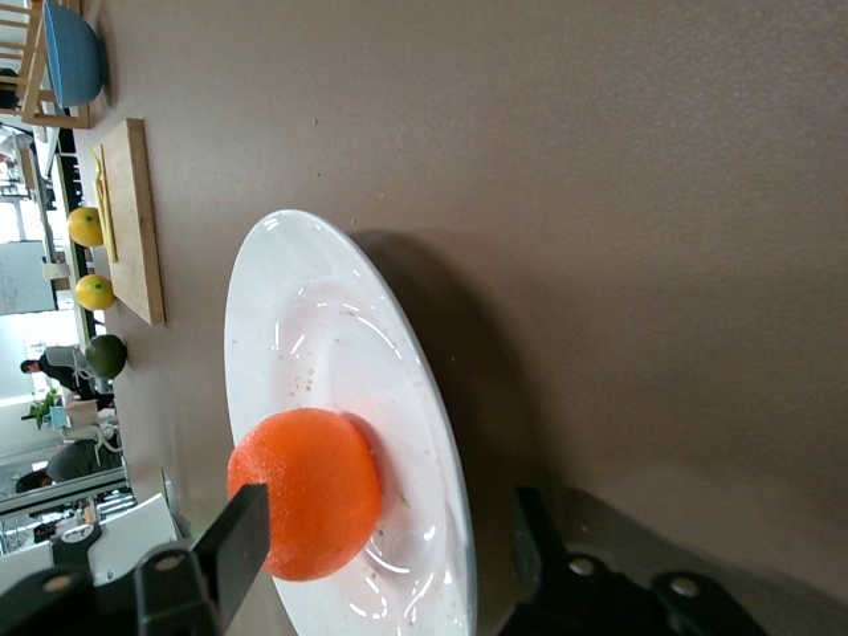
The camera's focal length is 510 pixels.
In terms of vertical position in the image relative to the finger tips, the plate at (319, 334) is further up.
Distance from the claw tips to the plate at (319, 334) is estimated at 4.6in.
